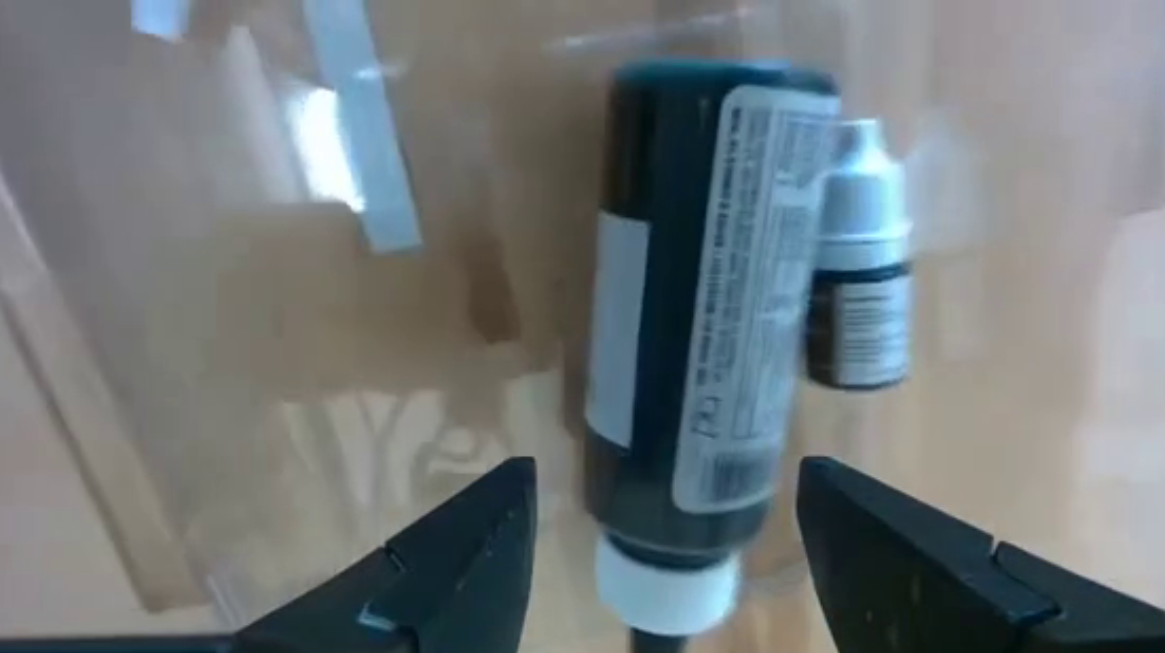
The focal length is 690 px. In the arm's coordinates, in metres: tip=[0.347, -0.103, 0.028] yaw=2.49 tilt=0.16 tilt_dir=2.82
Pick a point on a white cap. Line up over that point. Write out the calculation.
White cap: pixel (667, 601)
Where the gripper would land: (685, 495)
Error right in the picture: about -0.001 m
Error up in the picture: about -0.021 m
Picture right, in the arm's axes = (cos(yaw), sin(yaw)) = (cos(2.49), sin(2.49)) = (-0.795, 0.606)
Picture up, in the arm's axes = (-sin(yaw), cos(yaw)) = (-0.606, -0.795)
Move = error right * picture right + error up * picture up = -0.001 * (-0.795, 0.606) + (-0.021) * (-0.606, -0.795) = (0.014, 0.016) m
New position = tip + move = (0.347, -0.103) + (0.014, 0.016) = (0.361, -0.087) m
Distance to move = sqrt(0.014^2 + 0.016^2) = 0.021 m
Lined up before moving (within 0.02 m)? 0.021 >= 0.02, so no
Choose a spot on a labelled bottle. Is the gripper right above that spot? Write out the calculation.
Labelled bottle: pixel (717, 125)
Where the gripper would land: (685, 495)
Error right in the picture: about 0.002 m
Error up in the picture: about 0.055 m
Picture right, in the arm's axes = (cos(yaw), sin(yaw)) = (cos(2.49), sin(2.49)) = (-0.795, 0.606)
Picture up, in the arm's axes = (-sin(yaw), cos(yaw)) = (-0.606, -0.795)
Move = error right * picture right + error up * picture up = 0.002 * (-0.795, 0.606) + 0.055 * (-0.606, -0.795) = (-0.035, -0.043) m
New position = tip + move = (0.347, -0.103) + (-0.035, -0.043) = (0.312, -0.146) m
Distance to move = sqrt((-0.035)^2 + (-0.043)^2) = 0.055 m
Lined up (within 0.02 m)? 0.055 >= 0.02, so no
